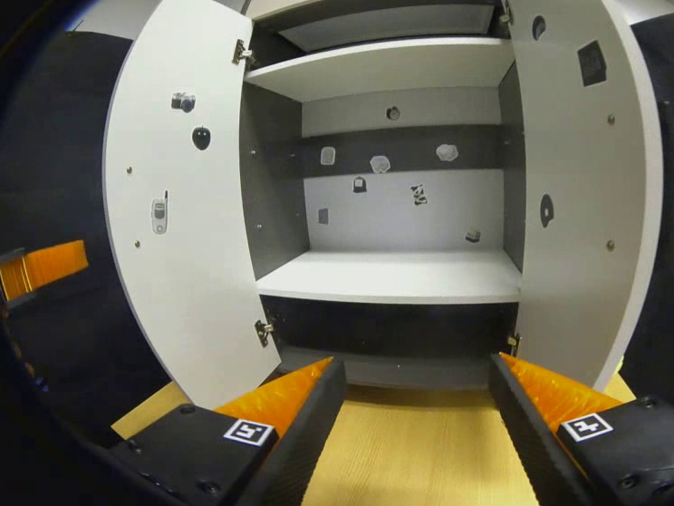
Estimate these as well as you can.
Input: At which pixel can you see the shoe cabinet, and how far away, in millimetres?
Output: (394, 275), 517 millimeters
